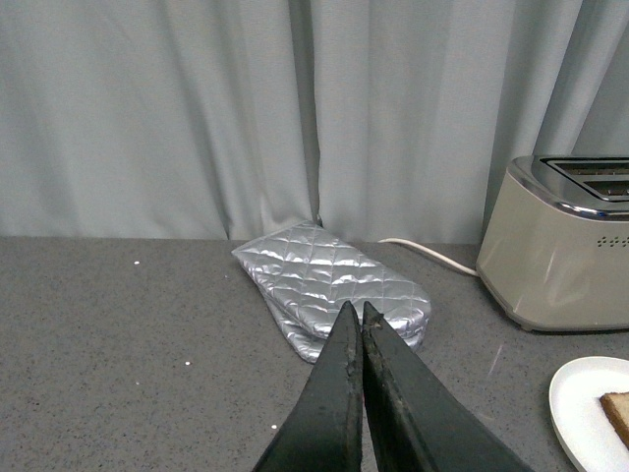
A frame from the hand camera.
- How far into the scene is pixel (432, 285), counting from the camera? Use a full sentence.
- The distance between the lens and pixel (432, 285) is 0.568 m.
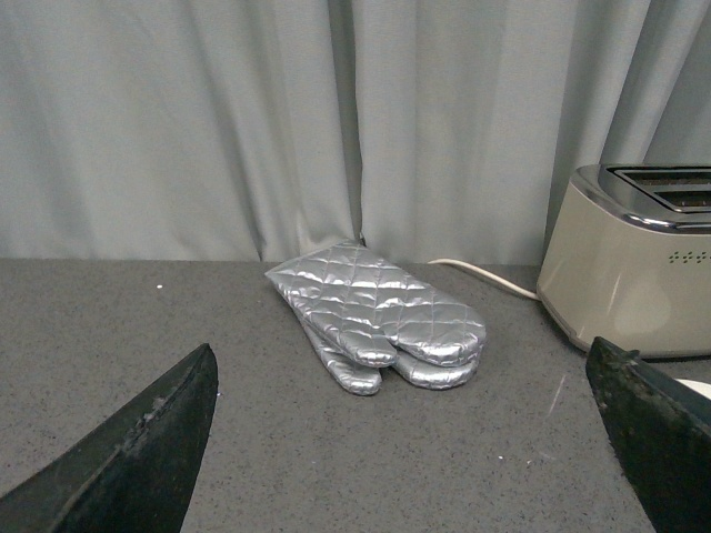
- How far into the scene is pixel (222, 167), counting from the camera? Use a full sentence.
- The distance between the lens and pixel (222, 167) is 0.587 m.
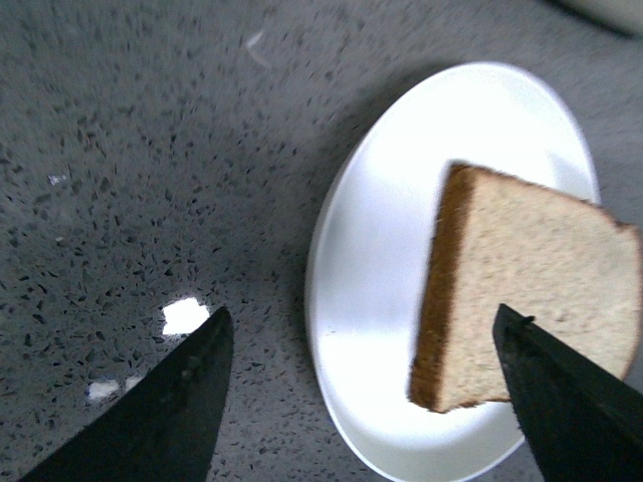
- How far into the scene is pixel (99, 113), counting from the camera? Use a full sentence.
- The distance between the lens and pixel (99, 113) is 0.107 m.
